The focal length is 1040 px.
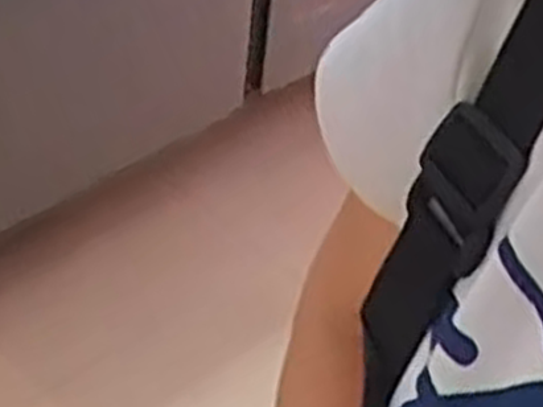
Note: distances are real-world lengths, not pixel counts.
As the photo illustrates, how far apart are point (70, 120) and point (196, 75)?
25.4 centimetres

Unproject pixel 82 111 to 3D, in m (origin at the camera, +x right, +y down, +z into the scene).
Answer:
(-0.305, -0.148, 1.664)

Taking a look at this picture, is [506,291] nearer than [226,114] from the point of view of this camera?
Yes

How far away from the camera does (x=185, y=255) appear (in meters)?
1.948

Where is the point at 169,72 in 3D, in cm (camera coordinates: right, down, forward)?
(-17.2, -22.2, 175.3)

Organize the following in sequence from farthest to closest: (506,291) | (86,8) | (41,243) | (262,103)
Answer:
(262,103)
(41,243)
(86,8)
(506,291)

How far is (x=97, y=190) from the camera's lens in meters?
1.791

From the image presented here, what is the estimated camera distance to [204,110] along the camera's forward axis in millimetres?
1860

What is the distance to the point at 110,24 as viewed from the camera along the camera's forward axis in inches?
62.36

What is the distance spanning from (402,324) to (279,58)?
1677mm

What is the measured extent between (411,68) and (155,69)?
144.7 centimetres

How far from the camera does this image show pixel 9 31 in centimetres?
143.0

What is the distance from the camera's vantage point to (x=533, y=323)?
0.228 metres

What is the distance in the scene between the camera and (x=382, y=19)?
0.335 m

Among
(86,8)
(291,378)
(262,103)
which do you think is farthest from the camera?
(262,103)

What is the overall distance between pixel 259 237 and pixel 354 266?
1.624 m

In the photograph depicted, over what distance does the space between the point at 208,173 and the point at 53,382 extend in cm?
46.8

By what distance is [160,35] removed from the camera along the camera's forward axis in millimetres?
1682

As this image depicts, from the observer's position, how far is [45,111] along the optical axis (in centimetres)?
160.6

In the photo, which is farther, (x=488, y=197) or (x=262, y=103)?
(x=262, y=103)

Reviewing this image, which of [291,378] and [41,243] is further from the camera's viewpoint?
[41,243]

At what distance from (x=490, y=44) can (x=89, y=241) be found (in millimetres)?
1611

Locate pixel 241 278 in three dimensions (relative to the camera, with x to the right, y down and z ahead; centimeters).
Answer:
(-5.9, 14.4, 202.0)
